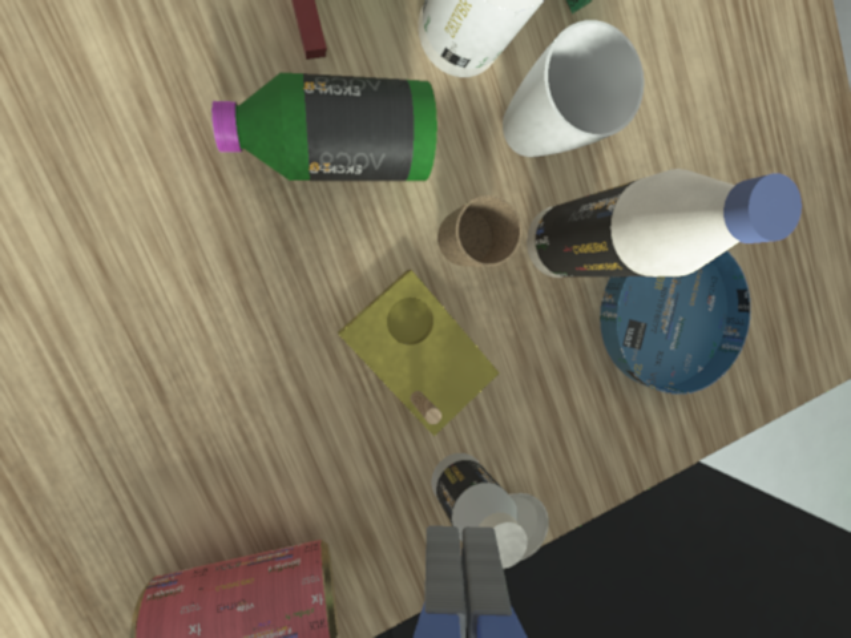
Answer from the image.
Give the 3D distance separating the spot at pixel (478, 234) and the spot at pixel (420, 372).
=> ~11.8 cm
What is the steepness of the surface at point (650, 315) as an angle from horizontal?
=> ~0 degrees
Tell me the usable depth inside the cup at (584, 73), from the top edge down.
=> ~8.5 cm
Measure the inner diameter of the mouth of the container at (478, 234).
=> ~4.5 cm
